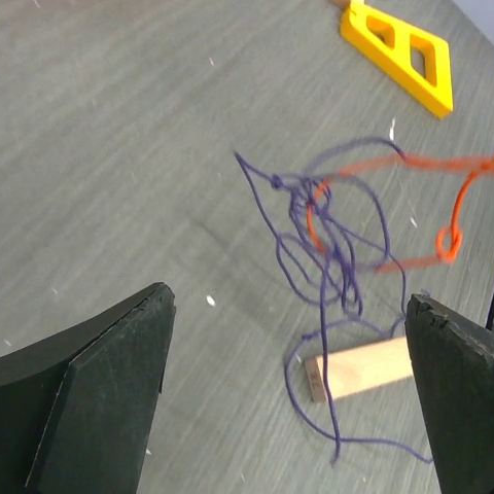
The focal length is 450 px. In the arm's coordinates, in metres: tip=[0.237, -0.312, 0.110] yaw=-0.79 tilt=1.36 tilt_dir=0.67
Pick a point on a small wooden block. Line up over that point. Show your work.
Small wooden block: at (369, 365)
Where the gripper would land: (197, 361)
Gap right in the picture ≈ 0.102 m
Gap up in the picture ≈ 0.006 m
Picture right, in the arm's axes = (cos(yaw), sin(yaw)) = (cos(-0.79), sin(-0.79)) = (0.704, -0.710)
Picture up, in the arm's axes = (-sin(yaw), cos(yaw)) = (0.710, 0.704)
Move = gap right × picture right + gap up × picture up = 0.102 × (0.704, -0.710) + 0.006 × (0.710, 0.704) = (0.076, -0.068) m
New position = tip + move = (0.237, -0.312) + (0.076, -0.068) = (0.313, -0.380) m
Distance to move = √(0.076² + (-0.068)²) = 0.102 m
Lined up already (within 0.02 m)? 0.102 ≥ 0.02, so no
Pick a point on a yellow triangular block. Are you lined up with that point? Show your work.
Yellow triangular block: at (381, 35)
Where the gripper would land: (197, 361)
Gap right in the picture ≈ 0.146 m
Gap up in the picture ≈ 0.326 m
Picture right, in the arm's axes = (cos(yaw), sin(yaw)) = (cos(-0.79), sin(-0.79)) = (0.704, -0.710)
Picture up, in the arm's axes = (-sin(yaw), cos(yaw)) = (0.710, 0.704)
Move = gap right × picture right + gap up × picture up = 0.146 × (0.704, -0.710) + 0.326 × (0.710, 0.704) = (0.334, 0.126) m
New position = tip + move = (0.237, -0.312) + (0.334, 0.126) = (0.571, -0.186) m
Distance to move = √(0.334² + 0.126²) = 0.357 m
Lined up (within 0.02 m)? 0.357 ≥ 0.02, so no
